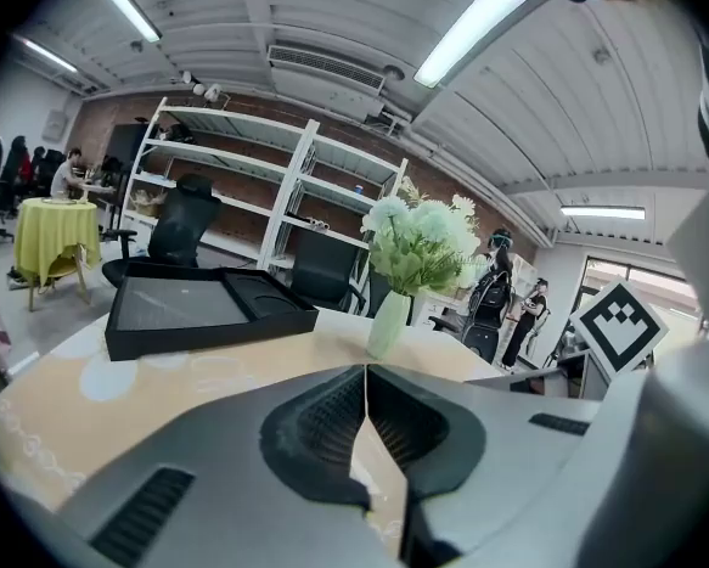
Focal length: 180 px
Is there a black tray in view?
yep
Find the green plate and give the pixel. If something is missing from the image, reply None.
None
From where this photo was taken, how far away is the surface at <513, 174>?
around 1972 mm
